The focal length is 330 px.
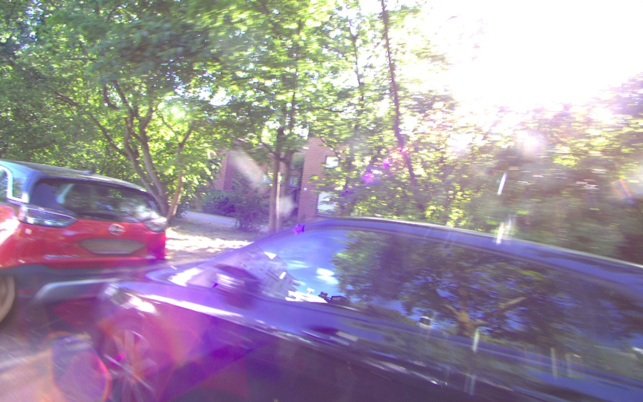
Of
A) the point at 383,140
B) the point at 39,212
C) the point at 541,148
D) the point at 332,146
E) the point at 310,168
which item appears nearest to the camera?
the point at 39,212

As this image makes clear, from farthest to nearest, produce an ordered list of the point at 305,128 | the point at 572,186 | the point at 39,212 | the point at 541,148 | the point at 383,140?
the point at 383,140 → the point at 305,128 → the point at 541,148 → the point at 572,186 → the point at 39,212

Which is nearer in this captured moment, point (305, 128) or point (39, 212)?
point (39, 212)

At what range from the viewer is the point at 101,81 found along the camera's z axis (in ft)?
14.4

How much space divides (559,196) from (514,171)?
21.7 inches

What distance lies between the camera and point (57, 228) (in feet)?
9.98

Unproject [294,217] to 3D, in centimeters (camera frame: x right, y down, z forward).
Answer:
(-196, 52, 2240)

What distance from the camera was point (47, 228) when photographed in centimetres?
301

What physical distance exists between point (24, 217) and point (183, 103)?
354 cm

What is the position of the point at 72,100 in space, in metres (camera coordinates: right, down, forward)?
(-8.15, -3.42, 10.73)

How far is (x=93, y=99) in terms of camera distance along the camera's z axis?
564 inches

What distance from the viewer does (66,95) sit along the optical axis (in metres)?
11.0

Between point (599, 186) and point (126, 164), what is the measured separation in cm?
1542

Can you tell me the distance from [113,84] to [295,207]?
19820 mm

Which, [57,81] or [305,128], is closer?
[305,128]

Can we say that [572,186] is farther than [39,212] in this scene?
Yes

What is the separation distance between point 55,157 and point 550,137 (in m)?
13.2

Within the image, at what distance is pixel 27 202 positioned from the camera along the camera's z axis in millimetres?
3041

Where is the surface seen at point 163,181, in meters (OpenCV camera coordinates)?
(-6.50, -1.11, 13.47)

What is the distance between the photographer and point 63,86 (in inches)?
430

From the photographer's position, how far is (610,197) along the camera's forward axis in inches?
150

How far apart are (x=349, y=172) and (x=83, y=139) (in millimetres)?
9346

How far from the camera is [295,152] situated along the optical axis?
273 inches
